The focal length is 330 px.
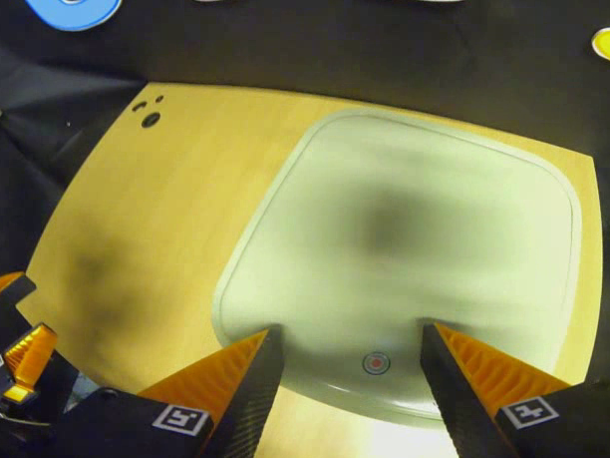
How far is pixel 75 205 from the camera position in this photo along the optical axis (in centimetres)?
62.3

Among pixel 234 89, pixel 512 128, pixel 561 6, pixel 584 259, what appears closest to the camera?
pixel 561 6

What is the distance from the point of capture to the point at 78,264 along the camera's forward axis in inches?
21.72

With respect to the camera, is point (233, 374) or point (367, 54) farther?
point (367, 54)

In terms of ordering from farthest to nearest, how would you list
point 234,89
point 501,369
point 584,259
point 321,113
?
point 234,89 → point 321,113 → point 584,259 → point 501,369

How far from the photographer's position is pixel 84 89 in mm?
671

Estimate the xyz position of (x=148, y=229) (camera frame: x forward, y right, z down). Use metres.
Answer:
(0.554, -0.293, 0.005)

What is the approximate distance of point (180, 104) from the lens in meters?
0.687

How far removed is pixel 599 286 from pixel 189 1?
78.9 cm

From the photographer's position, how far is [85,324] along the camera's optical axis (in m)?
0.492

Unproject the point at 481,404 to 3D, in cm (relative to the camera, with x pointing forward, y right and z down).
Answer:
(7.5, 5.1, 6.3)

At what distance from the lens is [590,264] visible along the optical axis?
0.369m

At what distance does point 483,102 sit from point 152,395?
531 millimetres

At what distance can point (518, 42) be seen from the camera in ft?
0.802

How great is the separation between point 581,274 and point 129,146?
951 mm

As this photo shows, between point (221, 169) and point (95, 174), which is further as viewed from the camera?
point (95, 174)

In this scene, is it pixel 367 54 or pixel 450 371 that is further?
pixel 367 54

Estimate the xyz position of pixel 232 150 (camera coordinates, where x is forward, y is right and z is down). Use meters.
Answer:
(0.592, -0.140, -0.166)

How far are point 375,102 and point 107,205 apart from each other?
1.947 ft

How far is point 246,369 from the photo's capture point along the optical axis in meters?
0.117

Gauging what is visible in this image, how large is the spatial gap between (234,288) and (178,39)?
19.80 inches

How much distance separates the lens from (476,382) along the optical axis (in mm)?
90

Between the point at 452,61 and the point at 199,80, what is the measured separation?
539 millimetres
